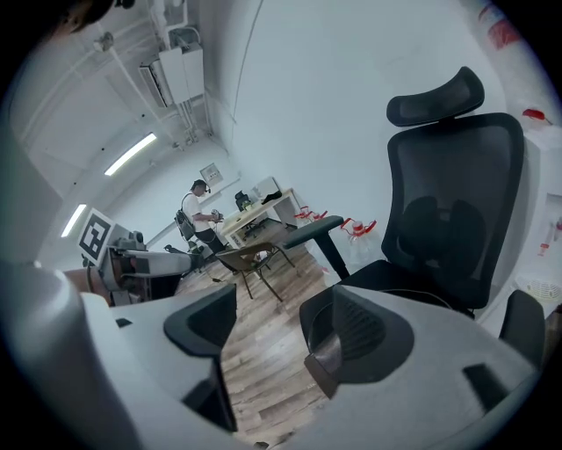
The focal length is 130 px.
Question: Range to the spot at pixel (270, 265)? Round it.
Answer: About 1.8 metres

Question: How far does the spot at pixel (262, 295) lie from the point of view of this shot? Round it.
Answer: About 1.3 metres

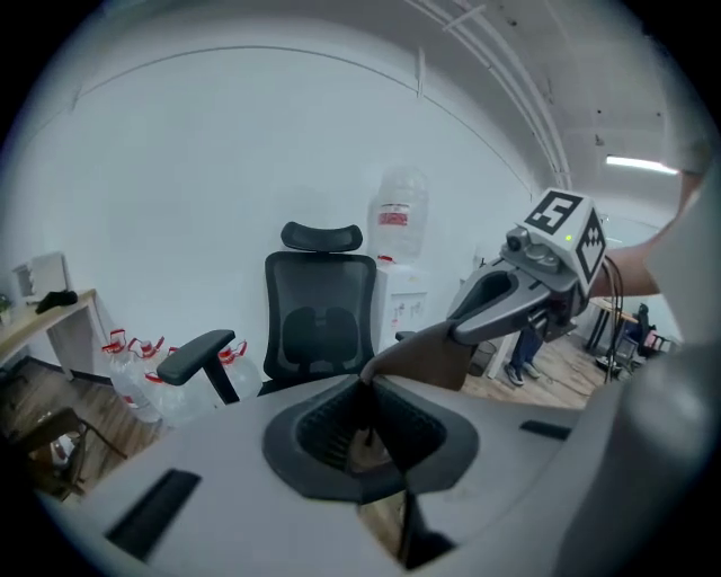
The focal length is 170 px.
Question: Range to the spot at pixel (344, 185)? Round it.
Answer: About 0.8 metres

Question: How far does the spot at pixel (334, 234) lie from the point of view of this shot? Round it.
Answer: About 0.8 metres

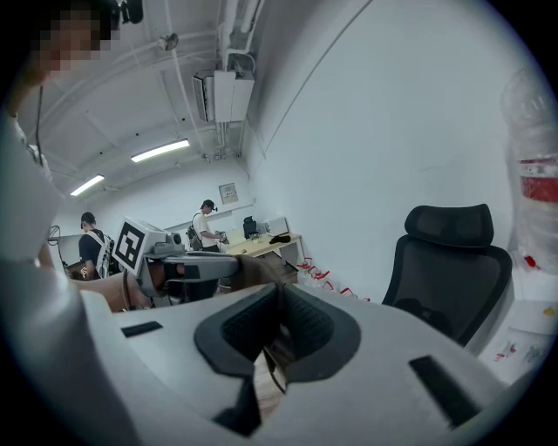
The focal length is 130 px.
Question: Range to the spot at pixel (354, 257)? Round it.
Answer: About 0.9 metres

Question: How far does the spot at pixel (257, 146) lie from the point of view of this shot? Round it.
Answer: About 2.3 metres

